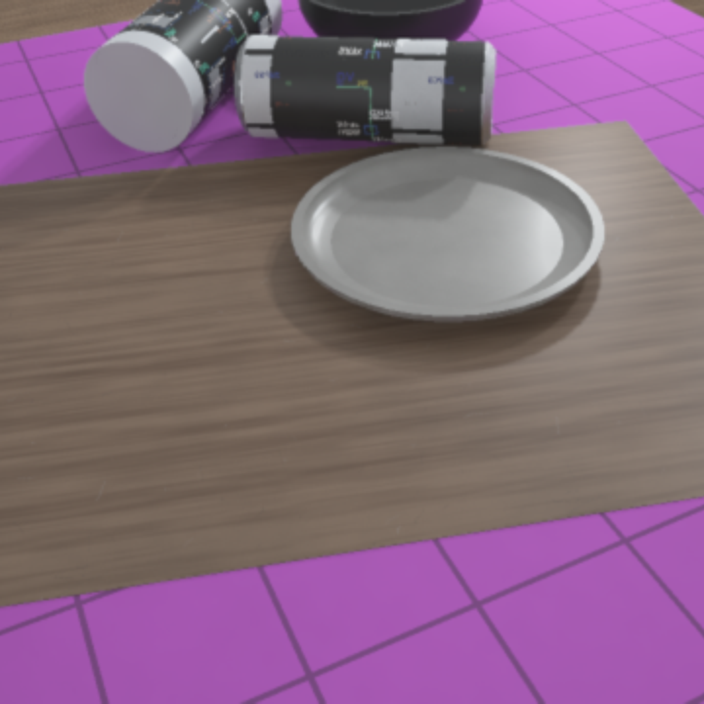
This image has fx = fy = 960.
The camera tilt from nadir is 50 deg.
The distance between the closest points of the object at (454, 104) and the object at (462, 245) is 8mm.
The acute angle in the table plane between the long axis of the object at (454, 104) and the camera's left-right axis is 9 deg.
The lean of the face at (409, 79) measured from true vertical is 39 deg.
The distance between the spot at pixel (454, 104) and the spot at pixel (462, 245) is 89mm.
